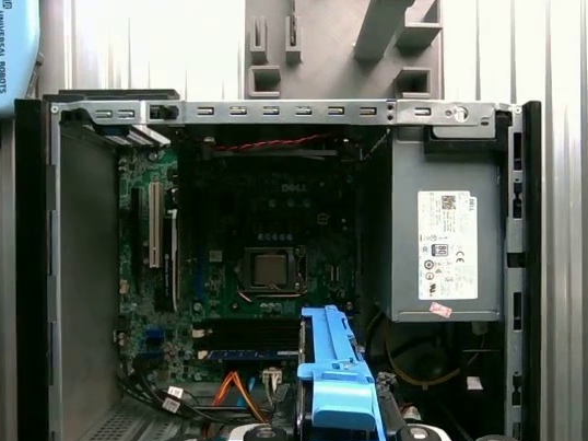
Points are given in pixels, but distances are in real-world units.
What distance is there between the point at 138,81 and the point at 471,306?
0.395m

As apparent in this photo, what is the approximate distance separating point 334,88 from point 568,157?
266 millimetres

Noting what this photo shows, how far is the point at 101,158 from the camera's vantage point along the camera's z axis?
41.1 cm

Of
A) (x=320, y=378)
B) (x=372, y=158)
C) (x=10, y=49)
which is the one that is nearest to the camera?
(x=320, y=378)

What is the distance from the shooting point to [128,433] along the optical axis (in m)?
0.373

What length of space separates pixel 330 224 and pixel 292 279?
0.068 m

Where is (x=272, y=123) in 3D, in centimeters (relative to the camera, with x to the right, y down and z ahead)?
(-1.4, -6.5, 29.3)

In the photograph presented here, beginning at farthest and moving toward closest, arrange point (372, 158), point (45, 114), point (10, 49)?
point (10, 49)
point (372, 158)
point (45, 114)

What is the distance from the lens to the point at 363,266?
44.4 centimetres

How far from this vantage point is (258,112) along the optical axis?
294 mm

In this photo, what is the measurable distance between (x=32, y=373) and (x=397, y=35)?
0.438 metres

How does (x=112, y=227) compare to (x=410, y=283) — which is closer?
(x=410, y=283)

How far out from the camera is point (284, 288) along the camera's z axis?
1.448 feet

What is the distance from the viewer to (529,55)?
18.25 inches

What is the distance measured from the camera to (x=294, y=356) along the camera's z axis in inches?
16.77

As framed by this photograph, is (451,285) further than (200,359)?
No

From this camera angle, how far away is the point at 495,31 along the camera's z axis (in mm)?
465

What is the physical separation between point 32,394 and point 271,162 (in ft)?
0.925

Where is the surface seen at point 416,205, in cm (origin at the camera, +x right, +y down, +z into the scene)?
(8.8, -1.1, 30.6)

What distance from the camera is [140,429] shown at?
380mm

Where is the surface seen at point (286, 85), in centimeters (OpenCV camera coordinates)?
(-0.7, -14.0, 45.5)

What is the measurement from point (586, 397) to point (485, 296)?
0.902ft

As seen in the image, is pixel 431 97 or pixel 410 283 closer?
pixel 410 283
